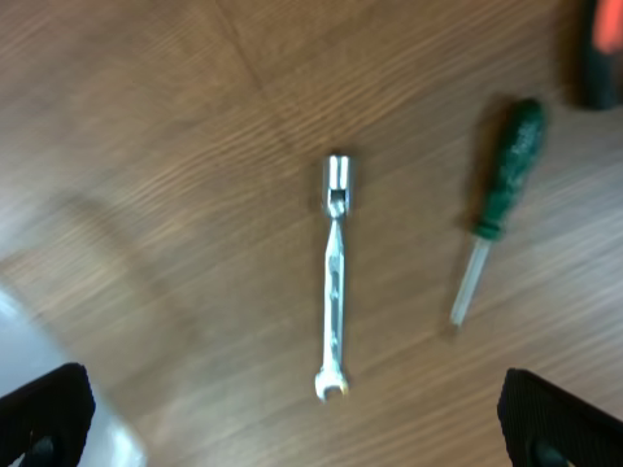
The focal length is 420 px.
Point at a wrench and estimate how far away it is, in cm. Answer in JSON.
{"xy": [338, 164], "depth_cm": 22.4}
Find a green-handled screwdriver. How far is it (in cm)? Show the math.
Location: (522, 138)
Endpoints: (453, 323), (536, 100)
Span in pixels = sqrt((536 - 453)^2 + (323 - 100)^2) = 238 px
Real span: about 12.9 cm
Distance = focal length * real span / span in pixels = 420 * 12.9 / 238 = 22.8 cm
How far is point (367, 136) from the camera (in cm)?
22.7
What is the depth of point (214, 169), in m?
0.234
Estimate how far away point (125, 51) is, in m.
0.222
